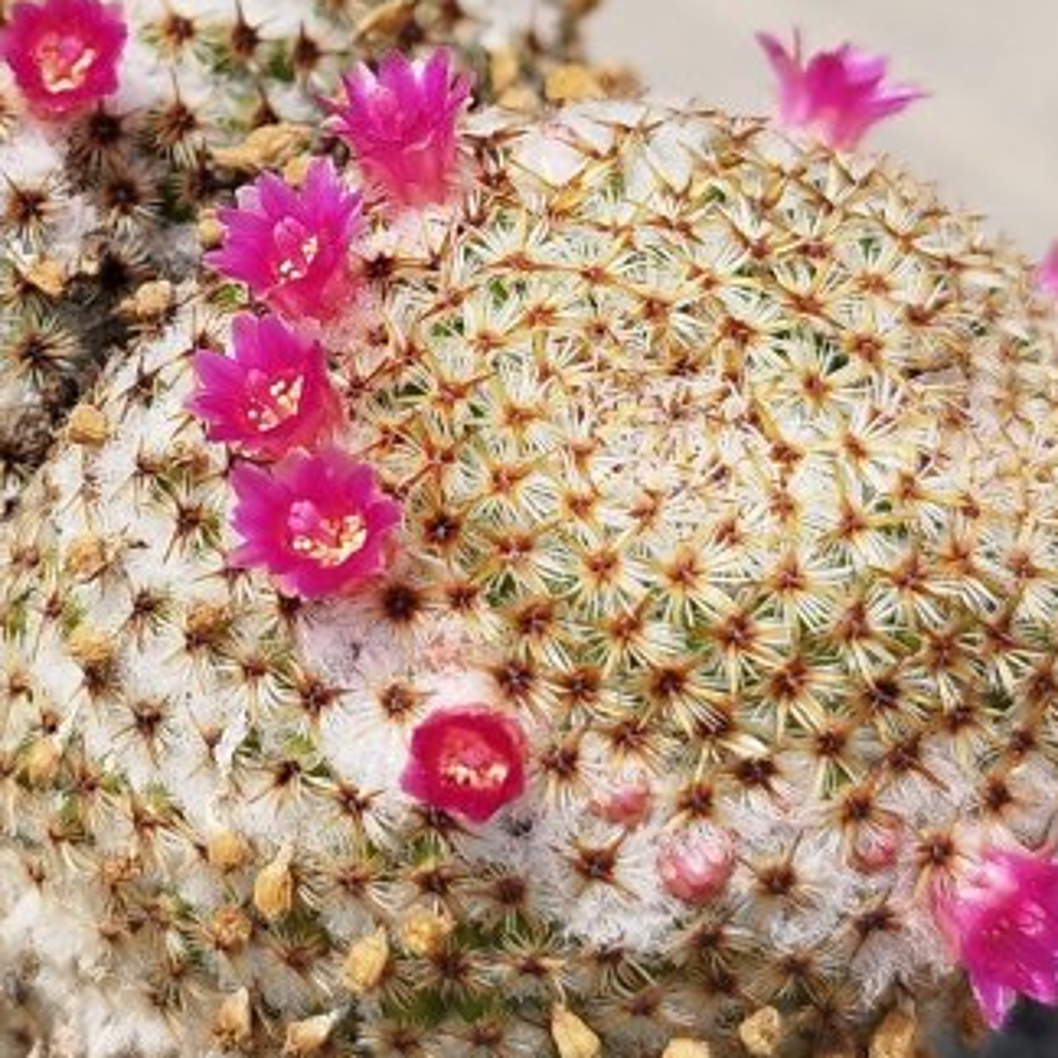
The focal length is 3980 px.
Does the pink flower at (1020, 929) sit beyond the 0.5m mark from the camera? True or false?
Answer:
false
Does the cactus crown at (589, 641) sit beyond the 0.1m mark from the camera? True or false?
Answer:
true
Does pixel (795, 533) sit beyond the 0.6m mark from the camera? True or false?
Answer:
false
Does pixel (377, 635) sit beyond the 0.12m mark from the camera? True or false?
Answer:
true
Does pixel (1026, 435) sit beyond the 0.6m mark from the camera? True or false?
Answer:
false
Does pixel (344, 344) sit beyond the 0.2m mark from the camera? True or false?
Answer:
true
